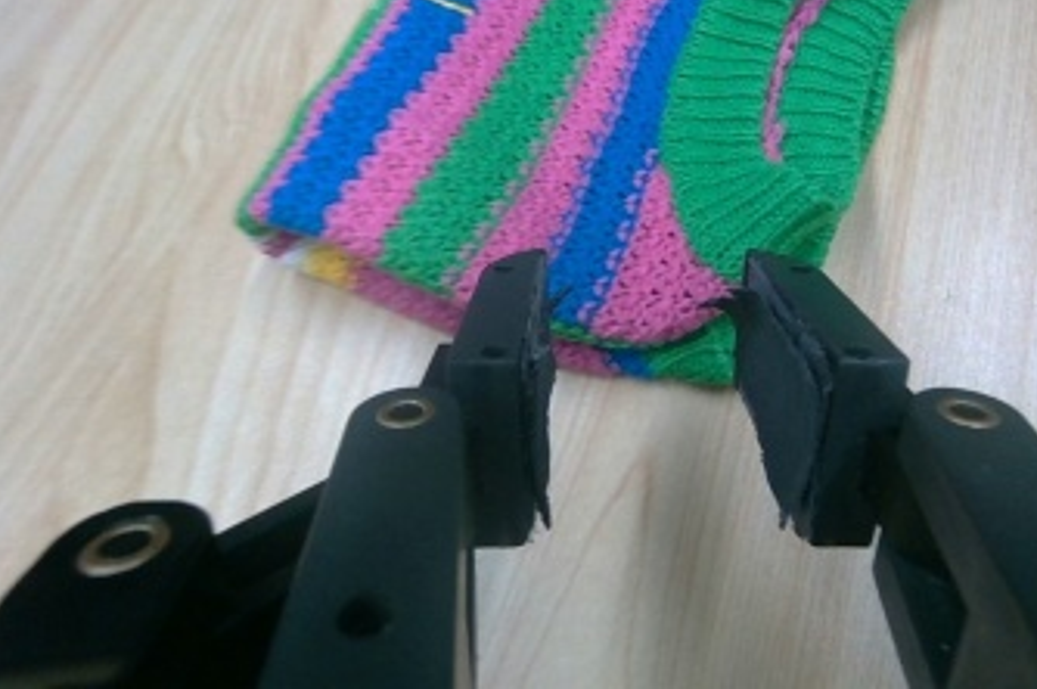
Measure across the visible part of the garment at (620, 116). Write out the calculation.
Physical size ≈ 12.3 cm
Opposite edges: (356, 35), (851, 188)
Size in pixels = sqrt((851 - 356)^2 + (188 - 35)^2) = 518 px
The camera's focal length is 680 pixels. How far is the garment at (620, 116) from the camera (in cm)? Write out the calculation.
Distance = focal length * physical size / size in pixels = 680 * 12.3 / 518 = 16.1 cm
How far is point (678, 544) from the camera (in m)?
0.130
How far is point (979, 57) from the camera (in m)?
0.164
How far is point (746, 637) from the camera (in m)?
0.122
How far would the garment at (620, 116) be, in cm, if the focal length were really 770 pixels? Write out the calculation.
Distance = focal length * physical size / size in pixels = 770 * 12.3 / 518 = 18.3 cm
